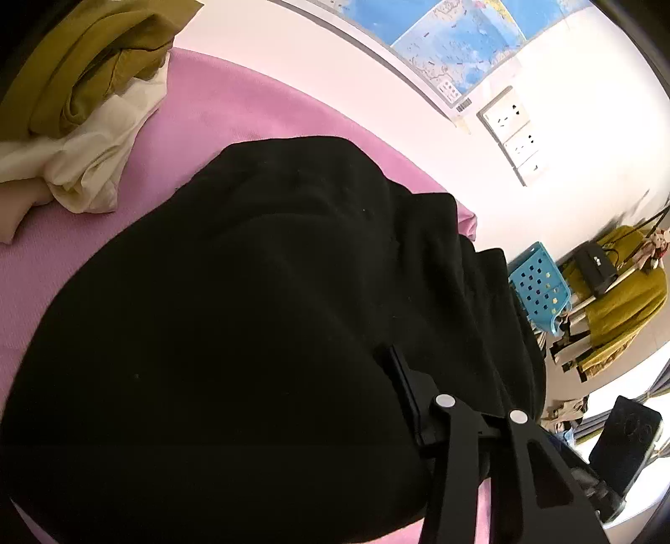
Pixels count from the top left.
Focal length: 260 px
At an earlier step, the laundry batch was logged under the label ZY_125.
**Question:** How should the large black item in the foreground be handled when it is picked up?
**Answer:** Pinch a fold and lift gently.

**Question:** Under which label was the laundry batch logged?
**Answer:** ZY_125.

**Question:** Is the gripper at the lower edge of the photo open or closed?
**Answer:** The gripper appears to be open, with its two fingers spread apart.

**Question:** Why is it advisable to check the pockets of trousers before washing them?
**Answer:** Items left in pockets, such as tissues or coins, may be damaged or may harm the laundry or the washing machine.

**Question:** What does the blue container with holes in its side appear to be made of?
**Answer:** Plastic.

**Question:** whats closer to the camera the blue perforated basket located at column 540, row 288 or the spot at column 324, row 127
Answer in JSON.
**Answer:** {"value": "spot at column 324, row 127"}

**Question:** Is the pink sheet located at column 218, row 109 nearer to the point the photo was taken from than the black garment located at column 260, row 317? Answer in JSON.
**Answer:** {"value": false}

